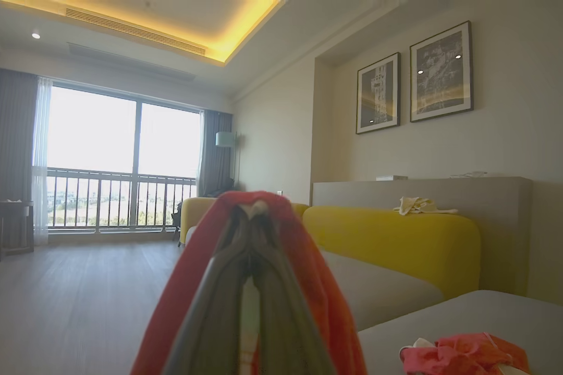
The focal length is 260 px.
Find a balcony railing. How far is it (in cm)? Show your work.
Location: (99, 201)
Edge pixels: (119, 228), (122, 173)
Size in the image = √((122 − 119)² + (228 − 173)²) = 55 px
Physical size ≈ 70.6 cm
Distance = focal length × physical size / size in the image = 260 × 70.6 / 55 = 333.7 cm
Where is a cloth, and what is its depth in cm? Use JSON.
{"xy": [416, 204], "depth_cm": 139.1}
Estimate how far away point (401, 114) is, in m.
2.01
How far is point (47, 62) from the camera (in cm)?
273.8
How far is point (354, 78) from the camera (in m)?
2.44
